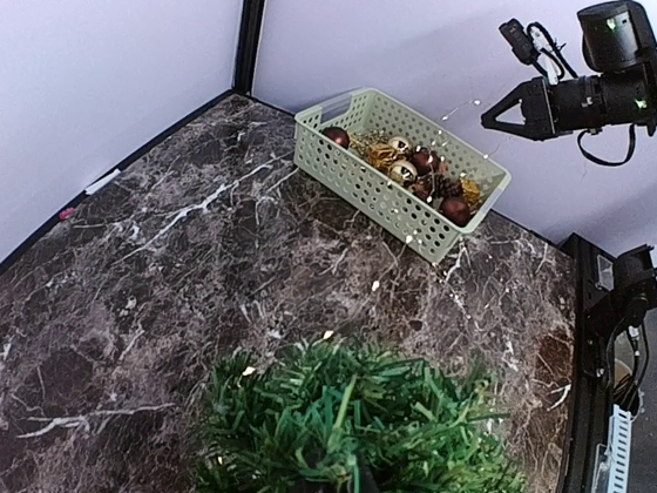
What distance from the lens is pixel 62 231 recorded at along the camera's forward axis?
0.441m

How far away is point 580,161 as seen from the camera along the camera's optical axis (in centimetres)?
59.4

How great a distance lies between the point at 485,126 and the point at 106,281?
0.487m

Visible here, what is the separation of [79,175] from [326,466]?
56.3cm

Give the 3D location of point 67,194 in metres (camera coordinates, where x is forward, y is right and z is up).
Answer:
(0.487, -0.370, 0.076)

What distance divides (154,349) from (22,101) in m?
0.324

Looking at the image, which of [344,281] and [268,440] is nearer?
[268,440]

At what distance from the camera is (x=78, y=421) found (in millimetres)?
309

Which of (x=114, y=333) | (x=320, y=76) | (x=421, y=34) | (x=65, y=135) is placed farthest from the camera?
(x=320, y=76)

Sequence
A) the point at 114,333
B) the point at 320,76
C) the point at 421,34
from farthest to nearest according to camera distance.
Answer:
the point at 320,76
the point at 421,34
the point at 114,333

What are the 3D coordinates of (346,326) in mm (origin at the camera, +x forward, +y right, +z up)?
(451, 21, -91)

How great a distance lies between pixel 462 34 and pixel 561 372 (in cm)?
52.5

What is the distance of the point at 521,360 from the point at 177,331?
0.419 meters

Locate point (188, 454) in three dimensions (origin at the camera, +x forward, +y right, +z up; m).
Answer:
(0.321, -0.129, -0.191)

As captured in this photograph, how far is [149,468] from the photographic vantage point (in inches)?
11.90

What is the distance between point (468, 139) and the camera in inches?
26.50

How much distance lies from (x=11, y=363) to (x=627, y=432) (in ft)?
2.541

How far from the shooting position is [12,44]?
0.297 meters

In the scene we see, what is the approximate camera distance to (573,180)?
2.042 ft

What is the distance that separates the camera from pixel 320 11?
2.065 feet

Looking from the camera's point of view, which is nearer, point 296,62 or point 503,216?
point 503,216

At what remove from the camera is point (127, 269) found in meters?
0.432

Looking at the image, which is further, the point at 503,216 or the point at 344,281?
the point at 503,216
